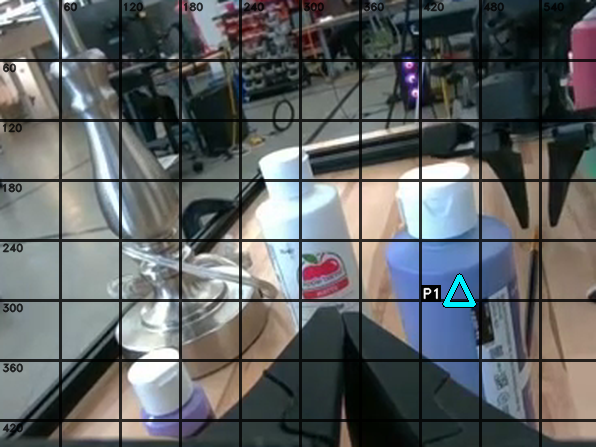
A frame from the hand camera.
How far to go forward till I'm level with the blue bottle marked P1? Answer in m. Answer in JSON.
{"value_m": 0.091}
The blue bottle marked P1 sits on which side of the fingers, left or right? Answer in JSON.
{"value": "right"}
